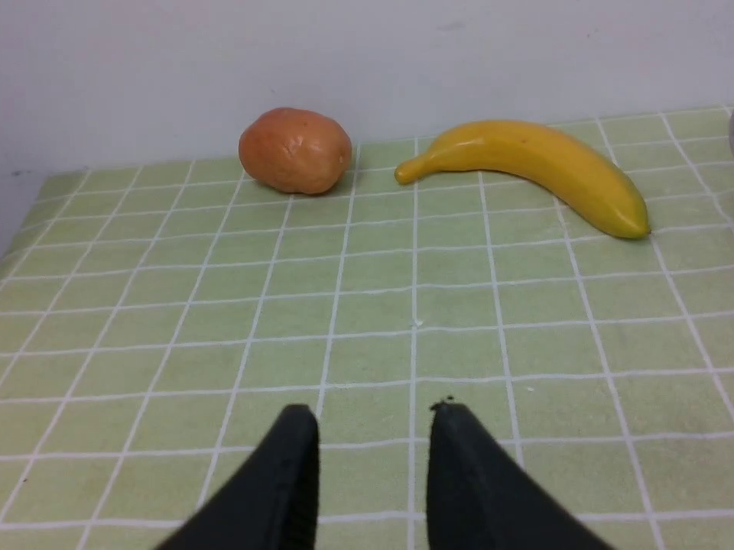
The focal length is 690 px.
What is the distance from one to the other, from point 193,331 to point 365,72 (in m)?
0.216

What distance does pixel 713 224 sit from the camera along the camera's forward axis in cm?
38.1

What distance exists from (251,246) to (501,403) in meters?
0.192

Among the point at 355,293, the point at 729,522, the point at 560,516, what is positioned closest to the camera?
the point at 560,516

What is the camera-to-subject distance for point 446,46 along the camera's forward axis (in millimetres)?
457

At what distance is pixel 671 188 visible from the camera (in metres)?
0.413

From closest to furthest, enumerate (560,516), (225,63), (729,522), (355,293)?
(560,516) → (729,522) → (355,293) → (225,63)

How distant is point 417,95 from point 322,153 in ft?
0.317

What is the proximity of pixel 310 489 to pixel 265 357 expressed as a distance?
248 millimetres

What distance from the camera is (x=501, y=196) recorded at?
1.407ft

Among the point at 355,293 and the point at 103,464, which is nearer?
the point at 103,464

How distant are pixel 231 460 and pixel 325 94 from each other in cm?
27.7

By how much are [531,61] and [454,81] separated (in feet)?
0.168

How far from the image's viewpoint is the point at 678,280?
0.349 metres

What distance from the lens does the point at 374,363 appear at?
12.93 inches

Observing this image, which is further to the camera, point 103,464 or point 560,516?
point 103,464

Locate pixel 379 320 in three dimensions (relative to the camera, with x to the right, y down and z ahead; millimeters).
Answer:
(6, 23, 353)

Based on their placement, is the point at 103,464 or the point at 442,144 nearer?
the point at 103,464

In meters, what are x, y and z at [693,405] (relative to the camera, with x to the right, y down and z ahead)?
(0.135, 0.054, 0.288)

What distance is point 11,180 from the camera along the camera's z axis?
52.3 centimetres

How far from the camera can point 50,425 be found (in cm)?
32.3

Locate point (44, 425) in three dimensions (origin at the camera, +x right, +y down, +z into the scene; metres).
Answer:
(-0.151, 0.071, 0.324)

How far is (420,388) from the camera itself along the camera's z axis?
1.026 feet
